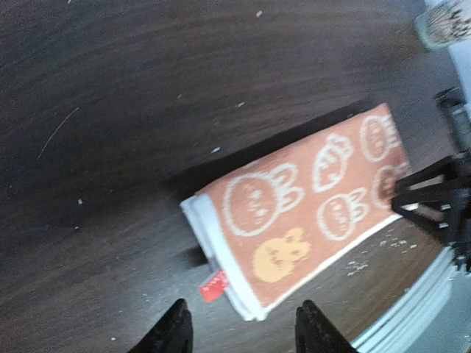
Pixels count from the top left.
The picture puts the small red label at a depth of 18.5 centimeters.
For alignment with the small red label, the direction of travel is left.
